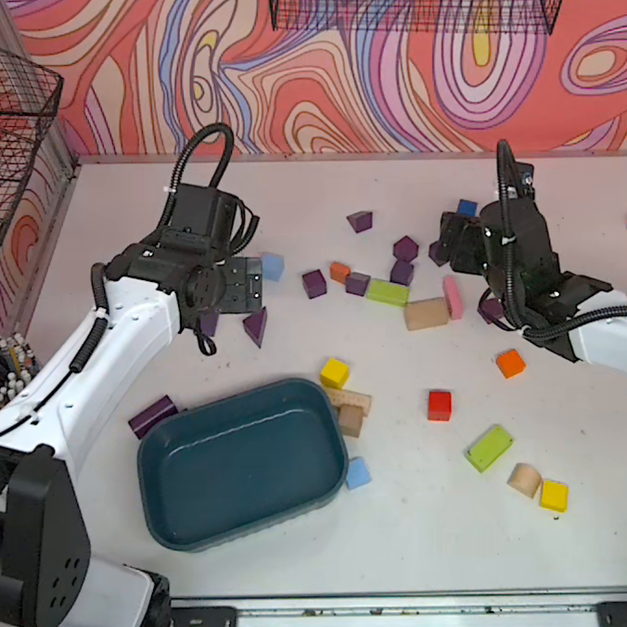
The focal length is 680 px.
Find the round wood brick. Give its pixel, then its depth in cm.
(525, 478), 86.1 cm
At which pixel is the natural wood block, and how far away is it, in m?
(422, 314), 1.017 m
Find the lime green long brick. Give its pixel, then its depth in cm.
(396, 295), 104.0 cm
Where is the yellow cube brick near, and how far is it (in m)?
(555, 497), 0.850 m
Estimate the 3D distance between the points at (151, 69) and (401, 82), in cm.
41.5
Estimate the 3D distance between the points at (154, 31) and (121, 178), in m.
0.309
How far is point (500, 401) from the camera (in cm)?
94.8
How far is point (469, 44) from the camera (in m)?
1.101
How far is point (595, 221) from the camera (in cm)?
112.8
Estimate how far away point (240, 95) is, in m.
1.169
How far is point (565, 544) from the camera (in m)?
0.831
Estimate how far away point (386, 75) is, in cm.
114.3
